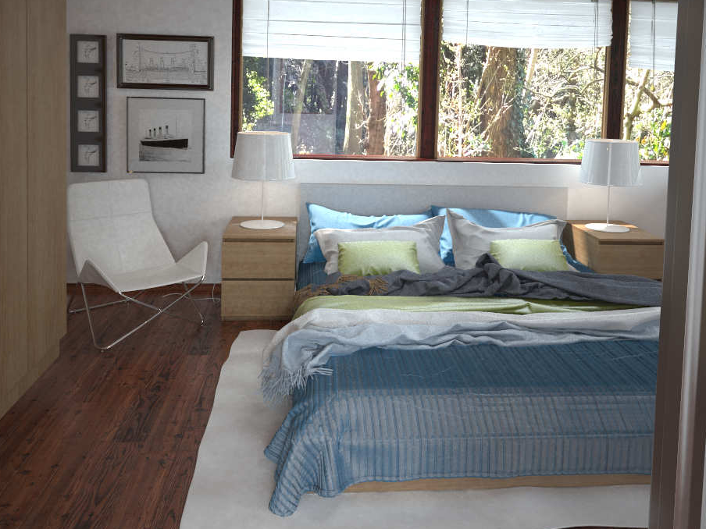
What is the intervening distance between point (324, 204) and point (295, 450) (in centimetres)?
243

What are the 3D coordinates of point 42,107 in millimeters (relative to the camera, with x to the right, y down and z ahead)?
(-1282, -643, 2772)

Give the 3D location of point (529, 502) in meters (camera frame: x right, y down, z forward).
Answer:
(0.59, 0.78, 2.47)

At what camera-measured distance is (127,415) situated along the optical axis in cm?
305

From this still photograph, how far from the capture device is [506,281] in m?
3.47

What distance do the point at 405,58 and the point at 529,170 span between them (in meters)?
1.17

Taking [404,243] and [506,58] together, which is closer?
[404,243]

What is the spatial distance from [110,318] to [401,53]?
8.23 ft

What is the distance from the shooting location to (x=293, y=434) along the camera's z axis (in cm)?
249

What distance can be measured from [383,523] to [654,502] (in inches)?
65.4

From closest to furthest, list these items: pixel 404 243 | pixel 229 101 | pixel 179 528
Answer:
pixel 179 528 < pixel 404 243 < pixel 229 101

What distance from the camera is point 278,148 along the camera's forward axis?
13.5ft

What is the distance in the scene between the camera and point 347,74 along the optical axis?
4.60 meters

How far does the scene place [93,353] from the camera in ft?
12.1

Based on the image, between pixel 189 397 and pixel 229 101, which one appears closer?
pixel 189 397

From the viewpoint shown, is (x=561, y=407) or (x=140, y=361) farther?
(x=140, y=361)

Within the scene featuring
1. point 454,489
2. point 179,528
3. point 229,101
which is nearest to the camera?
point 179,528

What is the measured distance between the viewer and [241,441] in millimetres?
2803

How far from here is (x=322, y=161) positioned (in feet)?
15.1

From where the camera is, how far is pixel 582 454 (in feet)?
8.29

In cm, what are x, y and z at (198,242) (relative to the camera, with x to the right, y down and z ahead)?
(-104, -15, 469)

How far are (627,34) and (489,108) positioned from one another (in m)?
1.13

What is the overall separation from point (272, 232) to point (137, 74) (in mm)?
1405
